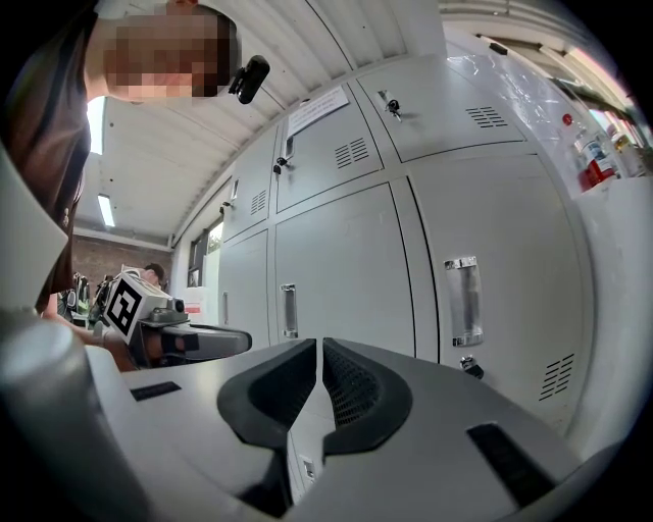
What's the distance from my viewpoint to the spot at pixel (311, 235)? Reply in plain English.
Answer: The estimated depth of the spot at pixel (311, 235) from the camera is 30.1 cm.
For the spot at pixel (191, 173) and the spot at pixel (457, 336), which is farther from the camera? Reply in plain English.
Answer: Of the two, the spot at pixel (191, 173) and the spot at pixel (457, 336), the farther is the spot at pixel (191, 173).
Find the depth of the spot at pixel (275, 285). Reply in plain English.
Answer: The spot at pixel (275, 285) is at a depth of 33.0 cm.
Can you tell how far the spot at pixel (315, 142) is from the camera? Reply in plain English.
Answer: The distance from the camera to the spot at pixel (315, 142) is 34.0 cm.
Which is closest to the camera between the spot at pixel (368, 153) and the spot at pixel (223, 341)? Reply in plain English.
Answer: Of the spot at pixel (368, 153) and the spot at pixel (223, 341), nearest the camera position is the spot at pixel (223, 341).
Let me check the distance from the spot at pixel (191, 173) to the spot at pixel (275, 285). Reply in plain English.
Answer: In the real scene, the spot at pixel (191, 173) and the spot at pixel (275, 285) are separated by 245.2 cm, point to point.
